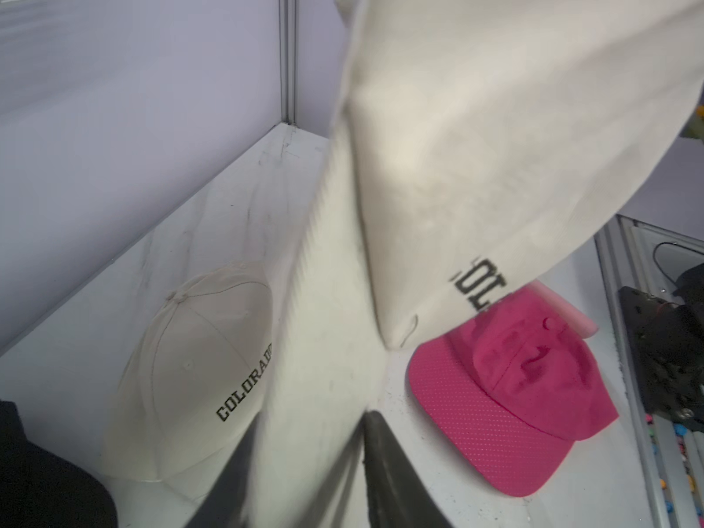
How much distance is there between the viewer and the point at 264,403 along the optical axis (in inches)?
2.47

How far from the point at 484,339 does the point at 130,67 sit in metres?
0.560

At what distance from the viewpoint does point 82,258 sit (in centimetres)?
38.8

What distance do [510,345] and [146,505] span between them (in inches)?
16.72

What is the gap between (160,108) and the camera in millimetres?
423

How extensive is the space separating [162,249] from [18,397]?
0.228m

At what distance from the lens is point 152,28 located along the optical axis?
0.369 meters

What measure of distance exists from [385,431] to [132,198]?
0.515m

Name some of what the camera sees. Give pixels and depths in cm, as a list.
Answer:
- raised cream cap (500, 137): 7.5 cm
- pink cap (537, 393): 35.0 cm

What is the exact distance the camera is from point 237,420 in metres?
0.283

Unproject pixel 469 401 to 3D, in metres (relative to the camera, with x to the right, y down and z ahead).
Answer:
(0.130, 0.146, 0.353)

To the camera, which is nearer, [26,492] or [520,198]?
[520,198]

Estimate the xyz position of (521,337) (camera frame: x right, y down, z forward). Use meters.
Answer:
(0.213, 0.088, 0.403)

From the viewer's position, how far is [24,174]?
294 mm

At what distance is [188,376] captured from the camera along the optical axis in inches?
9.79

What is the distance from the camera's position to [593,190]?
0.349 feet

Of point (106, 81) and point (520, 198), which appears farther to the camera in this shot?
point (106, 81)

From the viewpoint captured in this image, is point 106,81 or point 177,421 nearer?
point 177,421
